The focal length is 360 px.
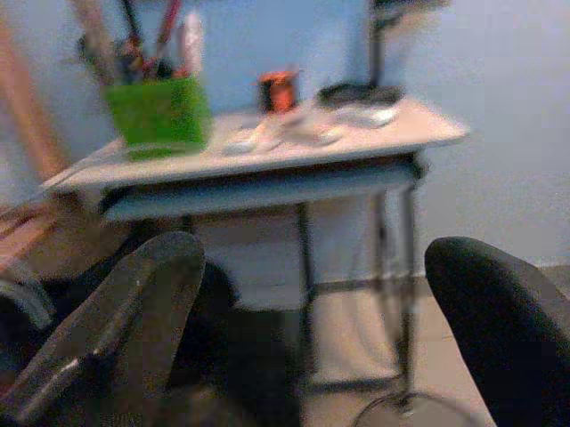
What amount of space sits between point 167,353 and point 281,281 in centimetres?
76.5

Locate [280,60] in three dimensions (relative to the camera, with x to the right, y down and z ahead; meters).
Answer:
(-0.017, -0.368, 0.854)

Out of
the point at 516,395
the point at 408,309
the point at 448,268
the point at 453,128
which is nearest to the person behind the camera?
the point at 516,395

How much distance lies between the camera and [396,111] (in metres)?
0.664

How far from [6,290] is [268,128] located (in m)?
0.499

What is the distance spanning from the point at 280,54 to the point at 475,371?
876 millimetres

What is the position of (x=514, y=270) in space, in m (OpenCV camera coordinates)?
(0.046, 0.011, 0.072)

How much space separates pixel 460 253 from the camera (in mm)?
87

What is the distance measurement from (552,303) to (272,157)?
50.0cm

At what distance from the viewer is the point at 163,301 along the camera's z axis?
7.7cm

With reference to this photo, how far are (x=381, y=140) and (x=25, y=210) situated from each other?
2.188 feet

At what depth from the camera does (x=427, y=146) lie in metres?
0.516

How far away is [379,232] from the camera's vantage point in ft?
3.262

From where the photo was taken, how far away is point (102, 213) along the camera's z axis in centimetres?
63.4

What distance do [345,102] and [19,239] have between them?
646 millimetres

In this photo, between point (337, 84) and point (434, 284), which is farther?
point (337, 84)

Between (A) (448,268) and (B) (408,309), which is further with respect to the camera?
(B) (408,309)

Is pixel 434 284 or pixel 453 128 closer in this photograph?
pixel 434 284

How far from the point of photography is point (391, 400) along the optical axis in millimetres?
899

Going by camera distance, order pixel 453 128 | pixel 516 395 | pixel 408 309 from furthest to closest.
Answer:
pixel 408 309, pixel 453 128, pixel 516 395

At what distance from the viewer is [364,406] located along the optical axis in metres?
0.900

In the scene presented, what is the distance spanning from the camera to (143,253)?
3.16 inches

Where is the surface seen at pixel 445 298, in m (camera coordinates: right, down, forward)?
(0.041, 0.022, 0.093)
